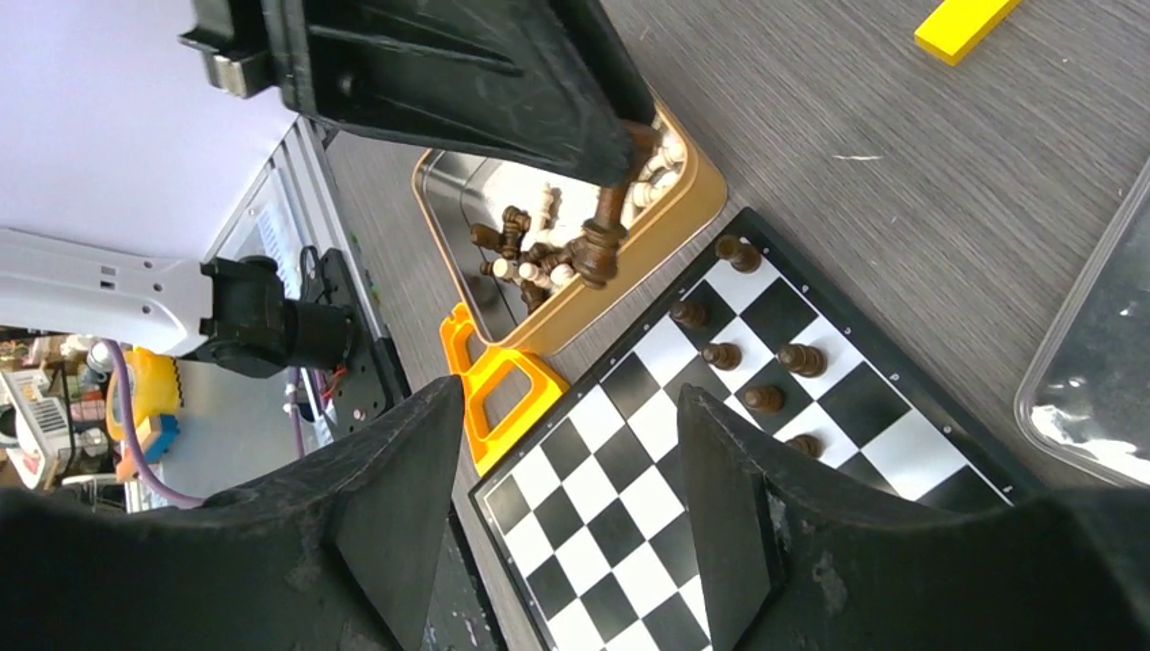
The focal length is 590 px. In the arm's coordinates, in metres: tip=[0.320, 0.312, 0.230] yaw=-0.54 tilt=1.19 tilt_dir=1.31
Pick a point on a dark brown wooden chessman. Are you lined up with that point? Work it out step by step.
Dark brown wooden chessman: pixel (597, 244)
Spot straight below the gripper: (794, 429)
Gap right in the picture ~ 0.003 m
Gap up in the picture ~ 0.042 m
Picture right, in the arm's axes = (cos(yaw), sin(yaw)) = (cos(-0.54), sin(-0.54)) = (0.858, -0.514)
Picture up, in the arm's axes = (-sin(yaw), cos(yaw)) = (0.514, 0.858)
Move = gap right * picture right + gap up * picture up = 0.003 * (0.858, -0.514) + 0.042 * (0.514, 0.858) = (0.024, 0.034) m
Target = tip + move = (0.320, 0.312) + (0.024, 0.034) = (0.344, 0.346) m
Distance to move = sqrt(0.024**2 + 0.034**2) = 0.042 m
Lined up (within 0.02 m)? 0.042 >= 0.02, so no
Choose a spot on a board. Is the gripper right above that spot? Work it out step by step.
Board: pixel (581, 501)
Spot straight below the gripper: (794, 429)
Gap right in the picture ~ -0.134 m
Gap up in the picture ~ -0.043 m
Picture right, in the arm's axes = (cos(yaw), sin(yaw)) = (cos(-0.54), sin(-0.54)) = (0.858, -0.514)
Picture up, in the arm's axes = (-sin(yaw), cos(yaw)) = (0.514, 0.858)
Move = gap right * picture right + gap up * picture up = -0.134 * (0.858, -0.514) + (-0.043) * (0.514, 0.858) = (-0.137, 0.032) m
Target = tip + move = (0.320, 0.312) + (-0.137, 0.032) = (0.183, 0.344) m
Distance to move = sqrt((-0.137)**2 + 0.032**2) = 0.141 m
Lined up (within 0.02 m)? 0.141 >= 0.02, so no
